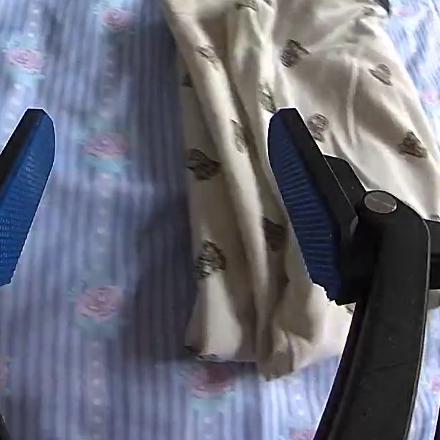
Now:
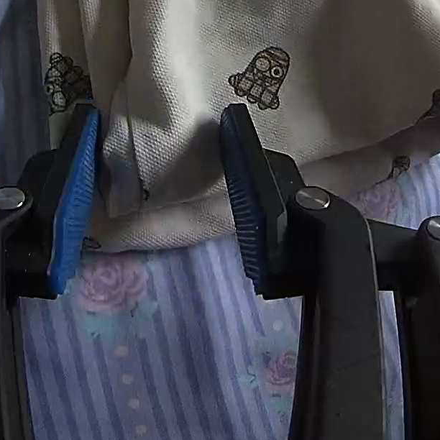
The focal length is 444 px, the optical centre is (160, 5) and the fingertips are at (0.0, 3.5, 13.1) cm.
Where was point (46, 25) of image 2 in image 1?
[199, 226]
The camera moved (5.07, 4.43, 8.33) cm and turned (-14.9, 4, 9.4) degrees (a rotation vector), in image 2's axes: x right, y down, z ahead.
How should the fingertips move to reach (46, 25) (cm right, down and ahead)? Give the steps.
Match in image 1: (199, 226)
Lens distortion: too large to triangulate
Depth: about 13.9 cm
Right of the camera: about -3.7 cm
Down from the camera: about 0.7 cm
From the fingertips = (right, down, depth) - fingertips = (-3.7, 0.7, 13.9) - (0.0, 3.5, 13.1) = (-3.7, -2.8, 0.8) cm
Between the fingers? no
